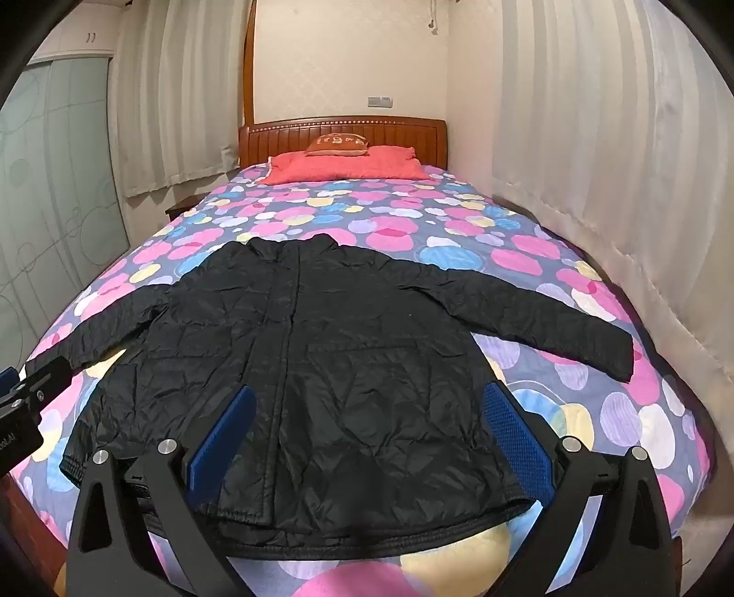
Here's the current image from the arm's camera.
**Question:** Which is the far one, the spot at 363,290 or the red pillow at 349,168? Tell me briefly.
**Answer:** The more distant is the red pillow at 349,168.

**Question:** Which is the far one, the small orange cushion at 337,143 or the bedsheet at 459,239? Tell me briefly.
**Answer:** The more distant is the small orange cushion.

**Question:** Which is the far one, the spot at 476,159 or the spot at 252,119? Tell me briefly.
**Answer:** The more distant is the spot at 252,119.

**Question:** Which is the far one, the spot at 286,329 or the spot at 384,126? Tell me briefly.
**Answer:** The more distant is the spot at 384,126.

**Question:** Which is the far one, the spot at 284,115 or the spot at 261,256? Tell me briefly.
**Answer:** The more distant is the spot at 284,115.

**Question:** Distance from the bedsheet at 459,239 to the red pillow at 349,168? Tell me briefly.
**Answer:** The distance is about 0.96 meters.

**Question:** What is the direct line distance between the small orange cushion at 337,143 and the spot at 476,159? Tell me briefly.
**Answer:** Just about 0.77 meters.

